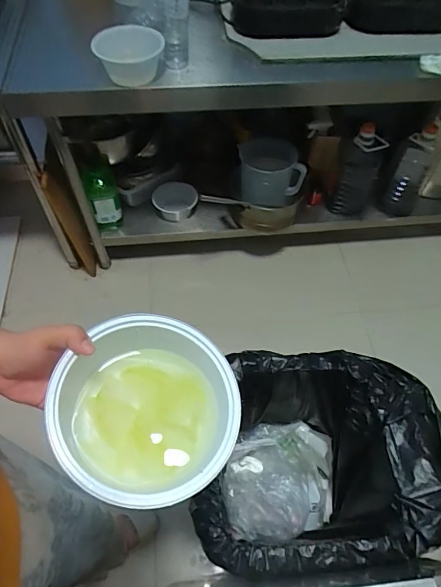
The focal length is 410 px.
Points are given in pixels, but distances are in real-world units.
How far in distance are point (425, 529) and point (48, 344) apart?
715 mm

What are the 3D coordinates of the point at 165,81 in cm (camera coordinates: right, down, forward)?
(-13.7, -52.6, 102.7)

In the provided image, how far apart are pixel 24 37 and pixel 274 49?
70.4 centimetres

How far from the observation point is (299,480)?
3.018 feet

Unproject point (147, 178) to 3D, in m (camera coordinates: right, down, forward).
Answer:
(-0.273, -0.430, 1.550)

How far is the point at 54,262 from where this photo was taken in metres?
1.667

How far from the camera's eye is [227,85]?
3.453 ft

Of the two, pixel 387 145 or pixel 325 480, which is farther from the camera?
pixel 387 145

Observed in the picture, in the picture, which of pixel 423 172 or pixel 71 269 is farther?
pixel 71 269

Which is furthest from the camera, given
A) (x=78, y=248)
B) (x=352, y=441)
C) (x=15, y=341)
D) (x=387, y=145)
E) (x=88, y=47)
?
(x=78, y=248)

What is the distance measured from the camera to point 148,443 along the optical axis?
444 mm

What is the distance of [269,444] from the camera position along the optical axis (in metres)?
0.979

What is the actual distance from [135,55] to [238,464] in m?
1.015

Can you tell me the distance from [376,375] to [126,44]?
97.2cm

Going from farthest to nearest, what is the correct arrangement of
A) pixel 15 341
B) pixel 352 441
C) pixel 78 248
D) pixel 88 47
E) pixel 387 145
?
pixel 78 248
pixel 387 145
pixel 88 47
pixel 352 441
pixel 15 341

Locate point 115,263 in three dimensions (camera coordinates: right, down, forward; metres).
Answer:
(-0.425, -0.119, 1.674)

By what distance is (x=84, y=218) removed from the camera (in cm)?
142.8

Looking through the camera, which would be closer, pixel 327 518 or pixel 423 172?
pixel 327 518

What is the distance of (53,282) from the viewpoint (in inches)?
65.92

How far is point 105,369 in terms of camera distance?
46.8cm

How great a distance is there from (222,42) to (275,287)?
2.954 feet

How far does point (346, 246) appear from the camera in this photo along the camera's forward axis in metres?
1.745

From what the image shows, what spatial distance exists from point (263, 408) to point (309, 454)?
10.65 inches
